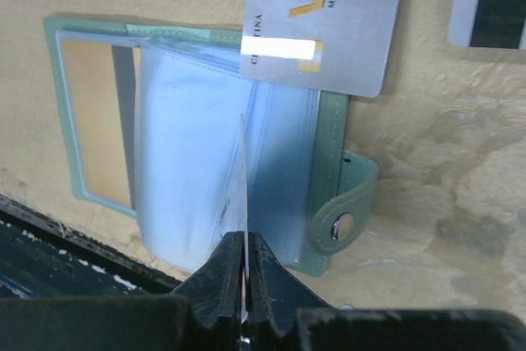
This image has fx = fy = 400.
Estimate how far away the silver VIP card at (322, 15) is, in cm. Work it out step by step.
Real size ≈ 5.4 cm
Endpoints: (247, 8), (393, 22)
Size in the image = √((393 - 247)² + (22 - 8)²) = 147 px
Distance from the camera = focal length · real size / size in the image = 400 · 5.4 / 147 = 14.7 cm
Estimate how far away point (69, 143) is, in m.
0.230
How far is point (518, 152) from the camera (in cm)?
13.2
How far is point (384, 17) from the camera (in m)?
0.134
